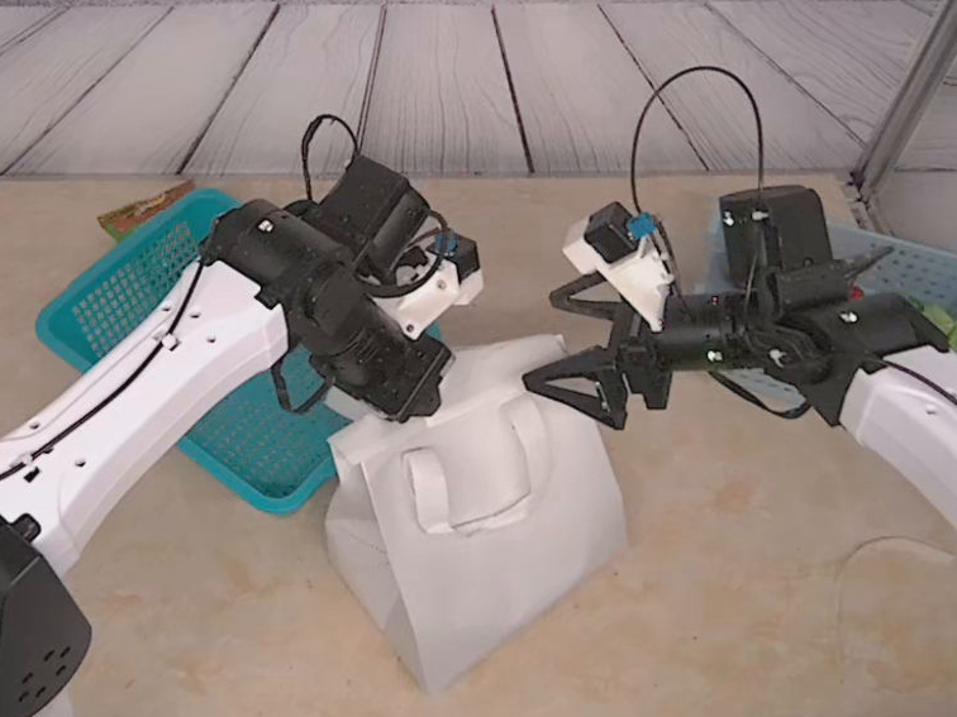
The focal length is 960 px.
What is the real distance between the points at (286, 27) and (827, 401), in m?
0.731
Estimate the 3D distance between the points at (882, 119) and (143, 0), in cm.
91.3
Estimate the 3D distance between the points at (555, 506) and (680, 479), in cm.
22.9
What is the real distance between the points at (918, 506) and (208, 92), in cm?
89.5
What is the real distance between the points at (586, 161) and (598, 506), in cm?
57.0
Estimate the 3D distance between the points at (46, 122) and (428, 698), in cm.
81.1
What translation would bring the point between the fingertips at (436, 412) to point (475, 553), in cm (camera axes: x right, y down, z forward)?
3.1, 11.2, -0.6
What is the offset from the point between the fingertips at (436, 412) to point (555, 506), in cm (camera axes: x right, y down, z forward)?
10.3, 8.6, 3.7
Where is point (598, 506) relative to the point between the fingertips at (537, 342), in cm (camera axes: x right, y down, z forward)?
6.2, 14.6, 5.3
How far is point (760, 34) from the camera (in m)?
1.118
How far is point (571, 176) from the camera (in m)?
1.268
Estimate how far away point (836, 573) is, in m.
0.891
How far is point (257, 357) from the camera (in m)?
0.538
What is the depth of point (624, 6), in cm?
108.3
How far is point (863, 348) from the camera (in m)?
0.567
